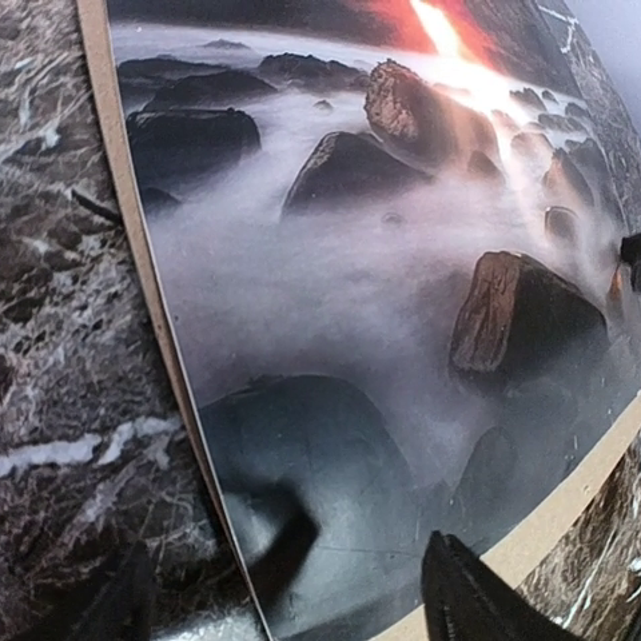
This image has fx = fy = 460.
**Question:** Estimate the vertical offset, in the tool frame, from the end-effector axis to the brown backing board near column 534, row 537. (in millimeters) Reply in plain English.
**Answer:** You'd move 62 mm down.

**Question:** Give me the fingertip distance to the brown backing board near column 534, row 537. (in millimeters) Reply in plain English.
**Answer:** About 132 mm straight-line.

